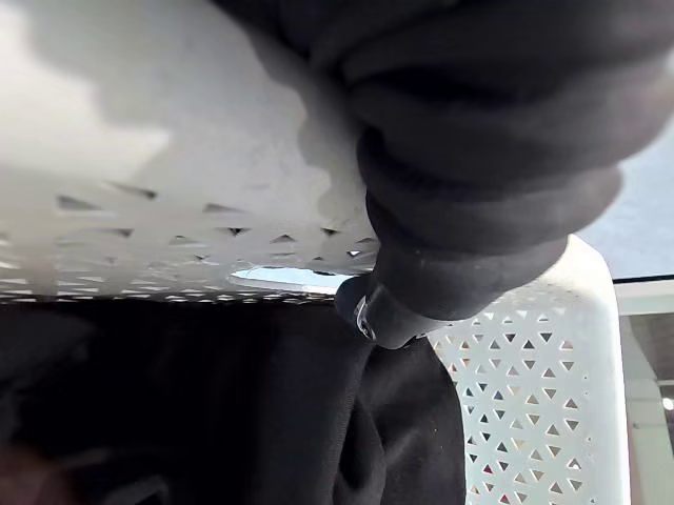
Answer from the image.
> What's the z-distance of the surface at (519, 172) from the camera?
0.048 m
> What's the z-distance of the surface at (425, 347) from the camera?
0.180 m
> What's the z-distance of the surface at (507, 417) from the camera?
0.191 m
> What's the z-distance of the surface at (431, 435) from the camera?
0.159 m
